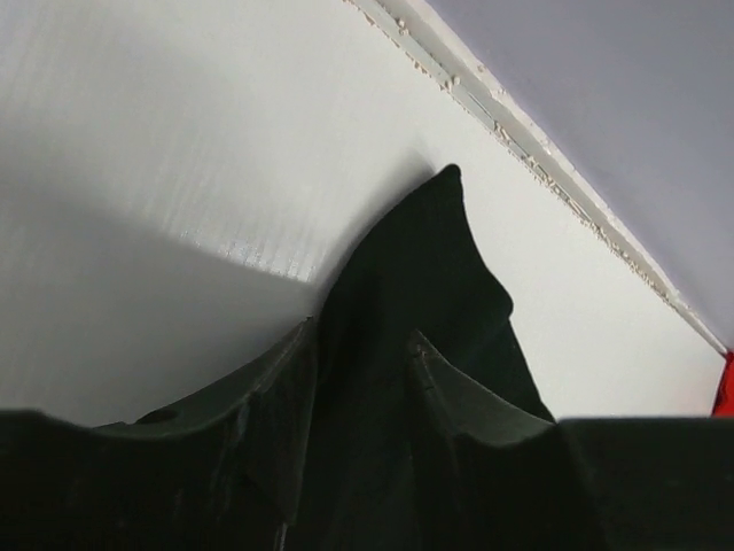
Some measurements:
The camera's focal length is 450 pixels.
The range from the camera to the spot at pixel 576,102 is 188 mm.
Judging by eye, the spot at pixel 361,527 is 185 mm from the camera.
The segment joining the spot at pixel 171,208 and the spot at pixel 489,88 has a length of 134 mm.
In this photo, of the spot at pixel 30,119 and the spot at pixel 171,208, the one closer to the camera is the spot at pixel 30,119.
